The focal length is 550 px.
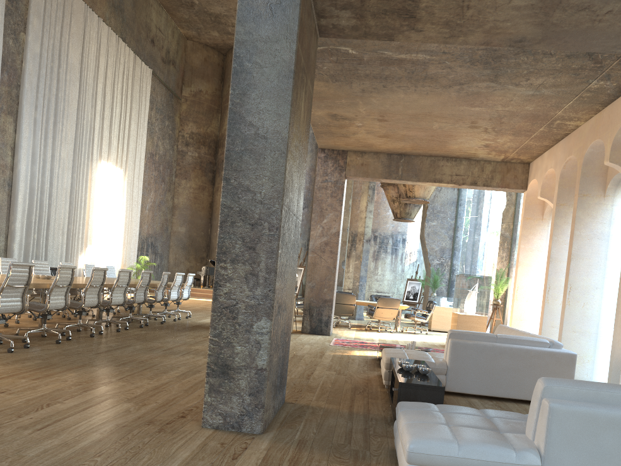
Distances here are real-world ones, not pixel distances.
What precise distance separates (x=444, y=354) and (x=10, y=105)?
13.0 m

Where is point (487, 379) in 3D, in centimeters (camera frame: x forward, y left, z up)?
(589, -193, -159)

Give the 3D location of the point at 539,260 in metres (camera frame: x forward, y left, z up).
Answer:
(11.18, -4.63, -0.57)

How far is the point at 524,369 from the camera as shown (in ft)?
19.2

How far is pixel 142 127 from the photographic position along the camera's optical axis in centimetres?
2189

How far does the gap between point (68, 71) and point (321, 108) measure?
10.7 m

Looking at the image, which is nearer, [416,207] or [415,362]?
[415,362]

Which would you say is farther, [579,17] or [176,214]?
[176,214]

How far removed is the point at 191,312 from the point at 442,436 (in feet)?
39.9

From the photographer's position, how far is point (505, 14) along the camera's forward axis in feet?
14.6

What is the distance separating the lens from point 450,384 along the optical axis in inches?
233

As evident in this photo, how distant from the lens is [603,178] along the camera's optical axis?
8.41 m

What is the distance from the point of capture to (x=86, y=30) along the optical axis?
17.6 metres

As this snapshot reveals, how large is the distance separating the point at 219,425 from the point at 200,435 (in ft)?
0.69

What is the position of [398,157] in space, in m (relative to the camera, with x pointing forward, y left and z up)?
(11.61, -1.80, 1.51)

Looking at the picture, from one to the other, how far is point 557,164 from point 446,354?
5055mm

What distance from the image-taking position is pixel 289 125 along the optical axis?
3970 mm

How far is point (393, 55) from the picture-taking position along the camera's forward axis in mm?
6858

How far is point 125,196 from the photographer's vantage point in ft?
67.7

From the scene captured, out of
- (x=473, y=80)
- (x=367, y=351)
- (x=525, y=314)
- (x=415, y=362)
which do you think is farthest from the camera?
(x=525, y=314)

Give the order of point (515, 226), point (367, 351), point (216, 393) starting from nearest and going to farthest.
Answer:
point (216, 393)
point (367, 351)
point (515, 226)

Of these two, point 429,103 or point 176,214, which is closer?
point 429,103

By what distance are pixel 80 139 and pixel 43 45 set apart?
2.87m
